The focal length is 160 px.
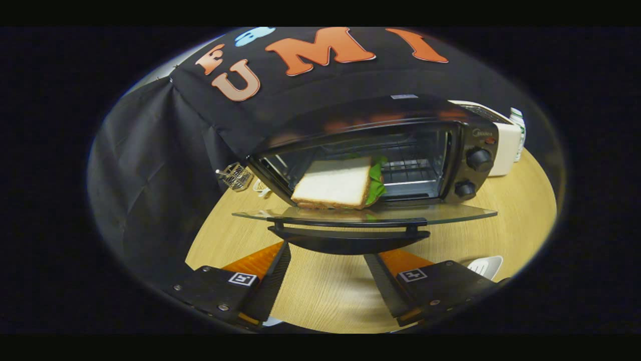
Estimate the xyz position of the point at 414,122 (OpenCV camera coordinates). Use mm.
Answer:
(104, -86, 156)

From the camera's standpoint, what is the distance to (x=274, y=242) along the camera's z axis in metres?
0.373

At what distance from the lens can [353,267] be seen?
0.254m

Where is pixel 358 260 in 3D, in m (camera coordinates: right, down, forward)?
(0.060, 0.150, 0.262)

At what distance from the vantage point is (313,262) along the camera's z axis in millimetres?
294

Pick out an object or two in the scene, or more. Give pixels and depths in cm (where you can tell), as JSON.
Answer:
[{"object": "wooden table", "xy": [320, 296], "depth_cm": 23.5}, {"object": "sandwich", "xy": [336, 184]}, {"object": "small wire rack", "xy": [235, 175]}, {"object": "door handle", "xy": [349, 236]}, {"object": "toaster oven", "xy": [381, 151]}, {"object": "bottle", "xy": [518, 120]}]

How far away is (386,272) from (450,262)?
46 mm

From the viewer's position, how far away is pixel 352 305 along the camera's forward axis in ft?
0.667

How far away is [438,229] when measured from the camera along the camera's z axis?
23.5 cm

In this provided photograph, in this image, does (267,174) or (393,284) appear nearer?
(393,284)

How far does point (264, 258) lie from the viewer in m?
0.110

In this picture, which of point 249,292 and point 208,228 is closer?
point 249,292

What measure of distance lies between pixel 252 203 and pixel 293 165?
315mm

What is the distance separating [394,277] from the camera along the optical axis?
0.263 ft

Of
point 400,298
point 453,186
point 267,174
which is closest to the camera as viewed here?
point 400,298

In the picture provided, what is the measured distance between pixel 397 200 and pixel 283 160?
23.2 centimetres

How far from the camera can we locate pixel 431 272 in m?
0.069

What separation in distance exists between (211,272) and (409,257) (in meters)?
0.138
